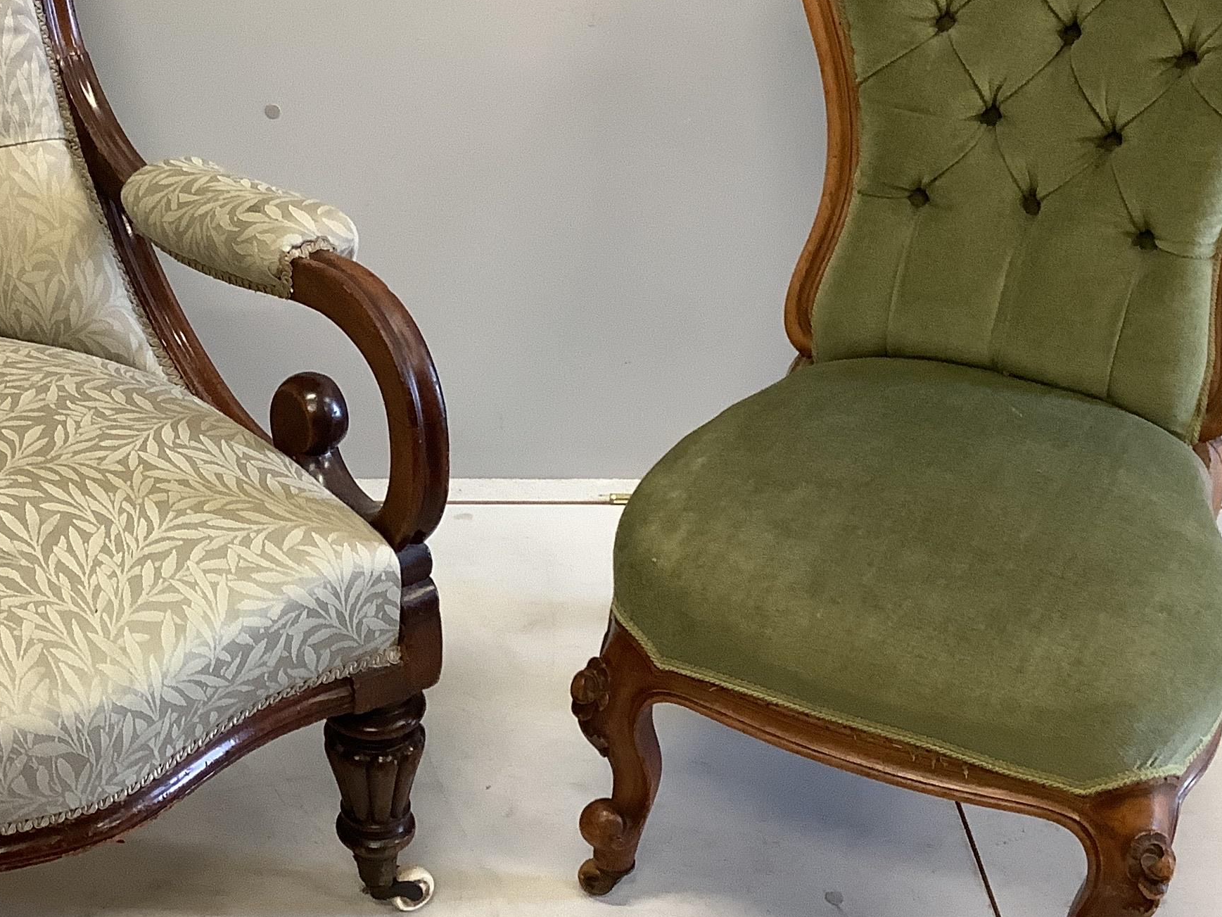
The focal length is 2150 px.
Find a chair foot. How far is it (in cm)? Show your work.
Position in the image: (623, 748)
Edges: (609, 892), (618, 621)
Apparent span = sqrt((618 - 609)^2 + (892 - 621)^2) = 271 px
Real span: about 21.8 cm
Distance from the camera = focal length * real span / apparent span = 2150 * 21.8 / 271 = 173.0 cm
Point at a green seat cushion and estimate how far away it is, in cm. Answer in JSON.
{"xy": [945, 568], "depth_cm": 156.0}
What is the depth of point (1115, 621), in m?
1.508
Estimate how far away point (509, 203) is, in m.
2.171
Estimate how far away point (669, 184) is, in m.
2.151
